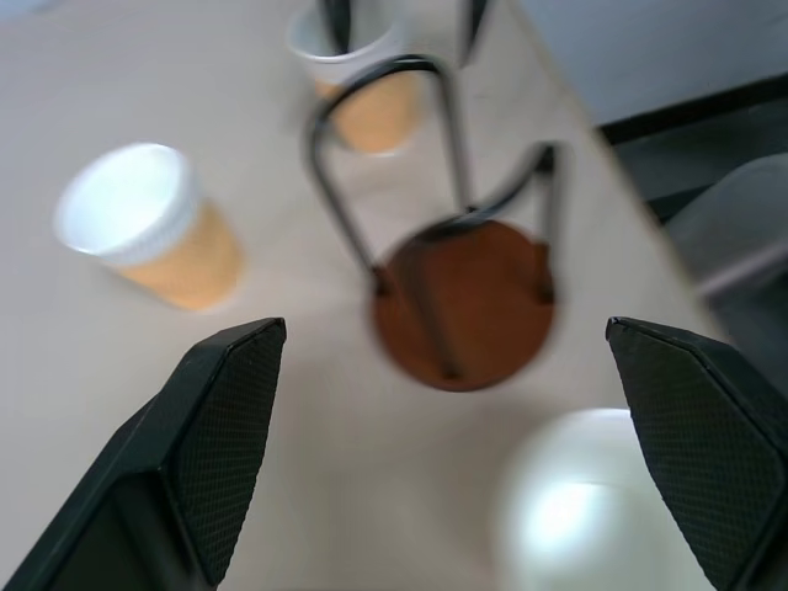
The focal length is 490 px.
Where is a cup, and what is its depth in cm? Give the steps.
Location: (136, 209)
Opposite edges: (128, 277), (189, 166)
Apparent size = √((189 − 128)² + (277 − 166)²) = 127 px
Physical size ≈ 6.8 cm
Distance from the camera = focal length × physical size ÷ apparent size = 490 × 6.8 ÷ 127 = 26.2 cm
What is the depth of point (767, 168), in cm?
38.9
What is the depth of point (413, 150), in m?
0.335
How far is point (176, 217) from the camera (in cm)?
25.0
